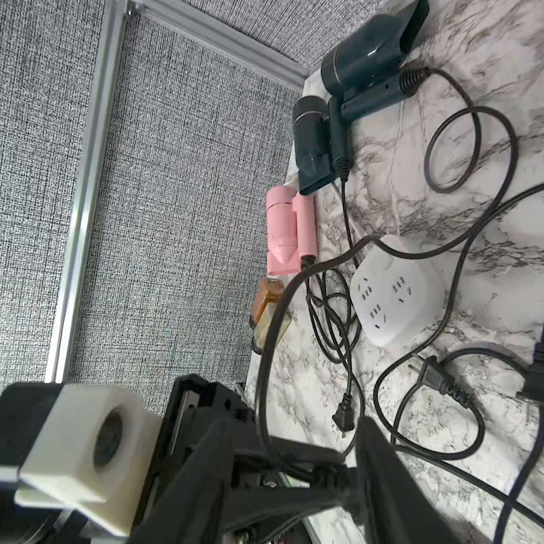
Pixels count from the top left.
> Which of the white power strip or the black plug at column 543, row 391 would come nearer the other if slid leftward in the camera's view?
the black plug
> If this image loads line by line from the top down, which of the black plug or the white power strip appears on screen first?
the white power strip
> If the black plug tows the white power strip behind it, which way is the pair heading in the image, left or right?
right
> Would the black plug need a longer hook than the white power strip to pull it in to the camera?
no
> If you set aside whichever of the black plug and the white power strip is farther from the camera, is the black plug what remains?
yes
